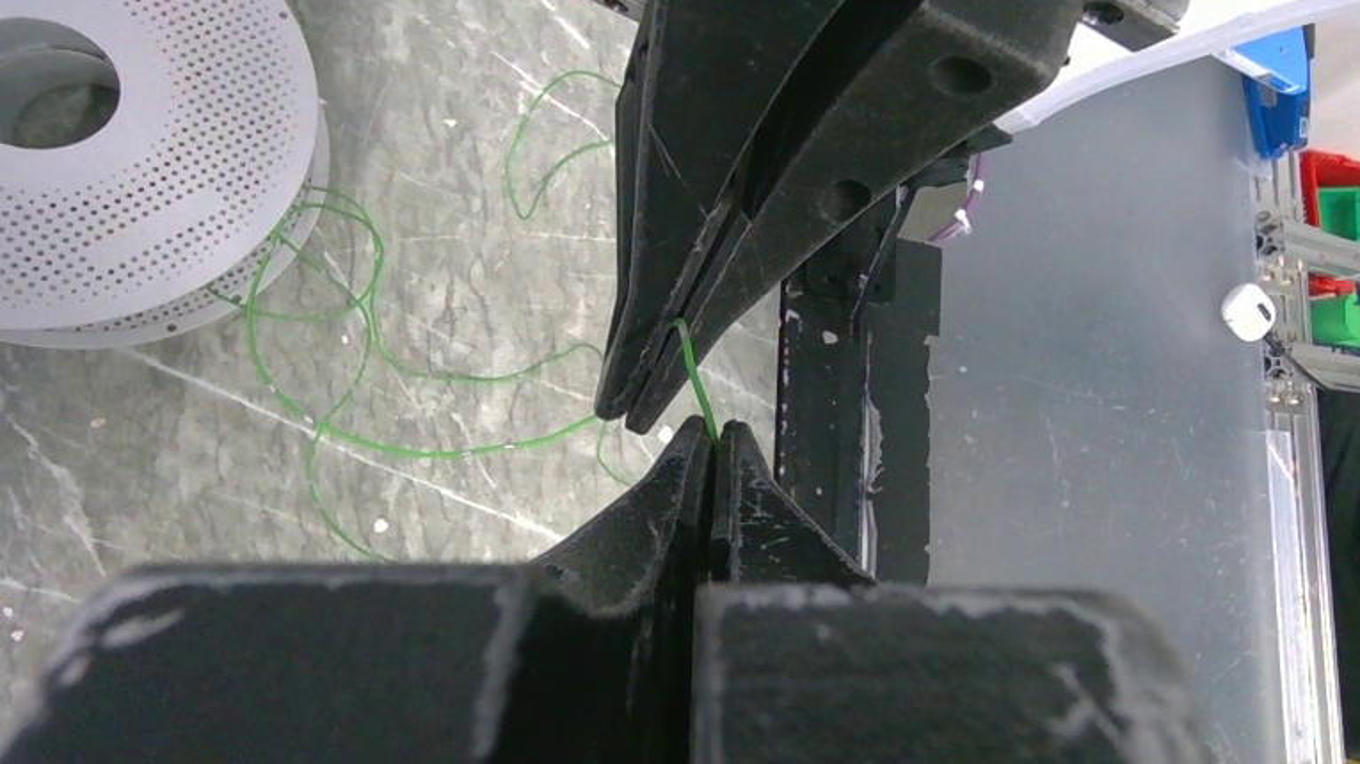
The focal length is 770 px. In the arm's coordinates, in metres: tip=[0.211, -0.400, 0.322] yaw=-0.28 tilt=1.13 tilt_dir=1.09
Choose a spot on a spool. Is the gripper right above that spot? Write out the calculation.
Spool: pixel (160, 143)
Spot straight below the gripper: (517, 472)
Error right in the picture ≈ -0.164 m
Error up in the picture ≈ 0.130 m
Picture right, in the arm's axes = (cos(yaw), sin(yaw)) = (cos(-0.28), sin(-0.28)) = (0.961, -0.276)
Picture up, in the arm's axes = (-sin(yaw), cos(yaw)) = (0.276, 0.961)
Move = error right * picture right + error up * picture up = -0.164 * (0.961, -0.276) + 0.130 * (0.276, 0.961) = (-0.122, 0.170) m
Target = tip + move = (0.211, -0.400) + (-0.122, 0.170) = (0.089, -0.230) m
Distance to move = sqrt((-0.122)^2 + 0.170^2) = 0.209 m
Lined up (within 0.02 m)? 0.209 >= 0.02, so no
